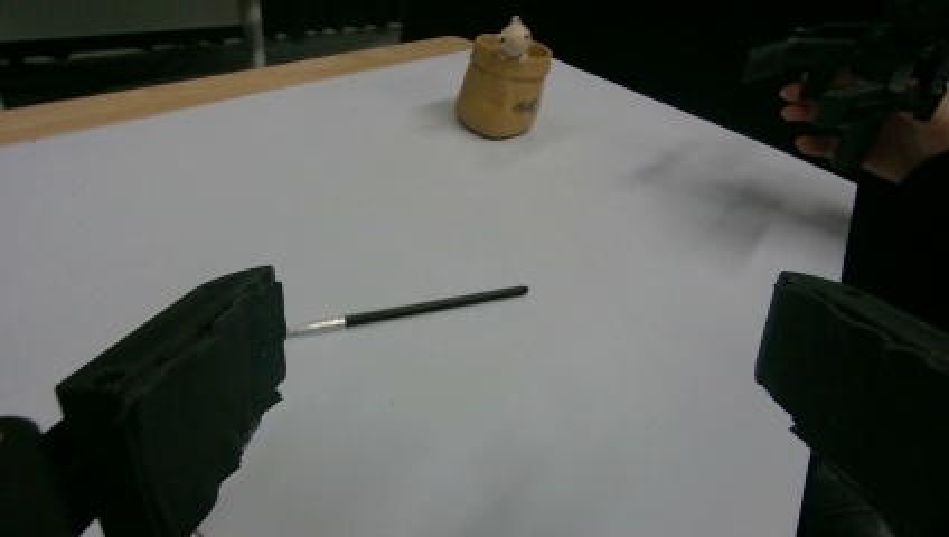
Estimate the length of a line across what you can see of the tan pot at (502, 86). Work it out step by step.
True span: about 7.1 cm
Opposite edges: (489, 137), (509, 59)
Span in pixels = sqrt((509 - 489)^2 + (137 - 59)^2) = 81 px
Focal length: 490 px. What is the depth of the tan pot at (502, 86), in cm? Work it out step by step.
Distance from the camera = focal length * true span / span in pixels = 490 * 7.1 / 81 = 43.0 cm
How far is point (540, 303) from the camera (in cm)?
30.4
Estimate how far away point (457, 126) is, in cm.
47.9
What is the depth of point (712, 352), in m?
0.300
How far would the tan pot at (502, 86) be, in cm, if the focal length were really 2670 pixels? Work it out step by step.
Distance from the camera = focal length * true span / span in pixels = 2670 * 7.1 / 81 = 234.0 cm
